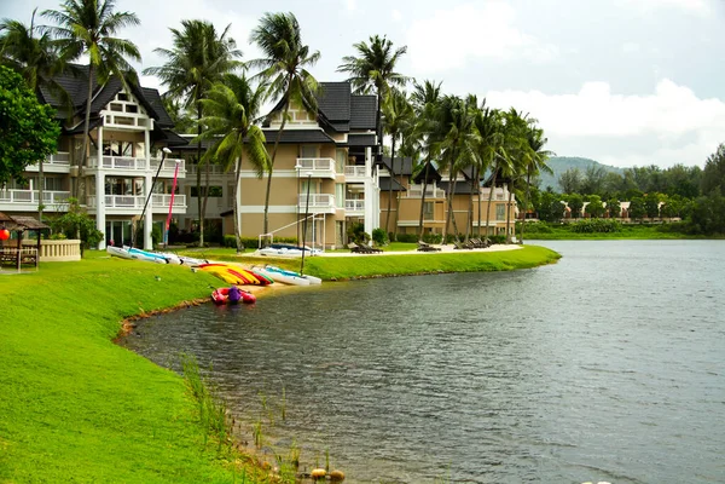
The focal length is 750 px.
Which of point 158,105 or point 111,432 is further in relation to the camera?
point 158,105

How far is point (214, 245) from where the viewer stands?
221 feet

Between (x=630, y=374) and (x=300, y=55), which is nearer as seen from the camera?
(x=630, y=374)

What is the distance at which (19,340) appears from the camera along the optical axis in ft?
62.8

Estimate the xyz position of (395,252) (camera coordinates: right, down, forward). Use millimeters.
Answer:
(2918, 902, 66000)

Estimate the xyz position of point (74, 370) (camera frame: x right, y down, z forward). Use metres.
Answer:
(-6.55, 2.92, 17.08)

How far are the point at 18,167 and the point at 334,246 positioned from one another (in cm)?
3340

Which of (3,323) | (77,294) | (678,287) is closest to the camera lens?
(3,323)

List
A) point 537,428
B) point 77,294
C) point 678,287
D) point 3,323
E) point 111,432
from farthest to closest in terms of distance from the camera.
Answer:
1. point 678,287
2. point 77,294
3. point 3,323
4. point 537,428
5. point 111,432

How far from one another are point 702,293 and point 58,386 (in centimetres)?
4138

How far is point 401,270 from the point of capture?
2317 inches

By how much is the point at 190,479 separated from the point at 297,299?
28.4 meters

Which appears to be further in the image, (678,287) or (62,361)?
(678,287)

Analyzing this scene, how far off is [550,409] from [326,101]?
55002 millimetres

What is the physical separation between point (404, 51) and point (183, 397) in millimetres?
64365

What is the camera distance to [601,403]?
19.0 meters

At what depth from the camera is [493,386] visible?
67.5 feet

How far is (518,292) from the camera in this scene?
153ft

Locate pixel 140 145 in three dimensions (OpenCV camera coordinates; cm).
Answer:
(-1803, -781, 6112)

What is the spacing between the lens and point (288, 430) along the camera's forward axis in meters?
15.8

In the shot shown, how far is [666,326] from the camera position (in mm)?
32719

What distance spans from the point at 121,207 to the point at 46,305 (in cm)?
3230

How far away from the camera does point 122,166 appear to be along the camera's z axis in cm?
5794
